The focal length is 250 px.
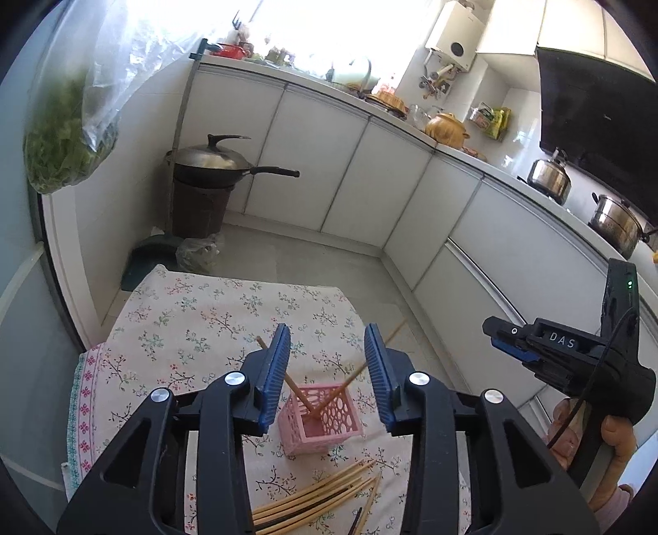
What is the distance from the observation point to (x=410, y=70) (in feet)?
4.17

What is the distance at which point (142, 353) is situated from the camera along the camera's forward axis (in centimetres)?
30.1

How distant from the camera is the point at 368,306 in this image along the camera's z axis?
1111 millimetres

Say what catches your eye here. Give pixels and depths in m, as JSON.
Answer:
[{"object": "pink basket", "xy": [324, 419], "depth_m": 0.330}, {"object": "floral tablecloth", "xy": [198, 321], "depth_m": 0.396}, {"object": "lidded wok", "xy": [214, 163], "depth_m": 0.723}]

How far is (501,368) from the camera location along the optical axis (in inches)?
25.96

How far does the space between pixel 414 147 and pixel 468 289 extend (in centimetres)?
73.9

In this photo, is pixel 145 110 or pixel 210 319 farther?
pixel 145 110

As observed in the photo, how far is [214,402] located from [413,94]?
1.93 m

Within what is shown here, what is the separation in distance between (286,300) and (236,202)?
783mm

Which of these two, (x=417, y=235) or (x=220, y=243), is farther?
(x=417, y=235)

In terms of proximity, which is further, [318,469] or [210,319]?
[210,319]

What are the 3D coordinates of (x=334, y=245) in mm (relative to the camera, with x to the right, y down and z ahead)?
(33, -131, 1405)

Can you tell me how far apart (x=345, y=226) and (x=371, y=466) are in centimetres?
116.5

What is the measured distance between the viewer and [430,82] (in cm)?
130.5

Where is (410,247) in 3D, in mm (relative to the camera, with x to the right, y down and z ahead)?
(416, -108, 1246)

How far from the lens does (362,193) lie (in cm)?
123.0

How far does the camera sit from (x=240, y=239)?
1149 millimetres

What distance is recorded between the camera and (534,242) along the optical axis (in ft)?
2.07
